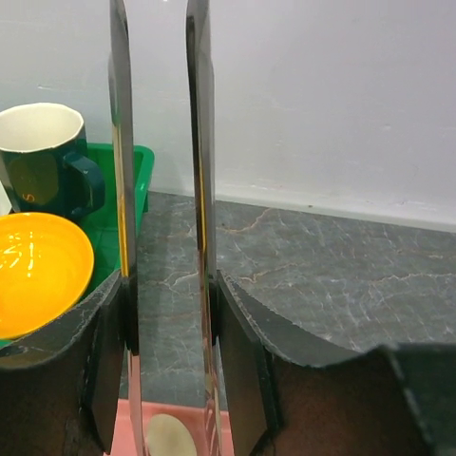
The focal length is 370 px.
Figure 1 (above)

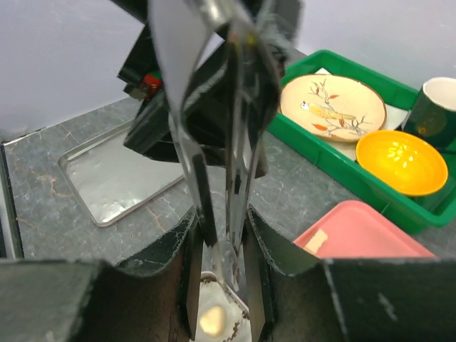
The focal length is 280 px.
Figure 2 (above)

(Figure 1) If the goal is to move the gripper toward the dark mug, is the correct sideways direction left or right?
left
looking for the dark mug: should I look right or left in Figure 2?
right
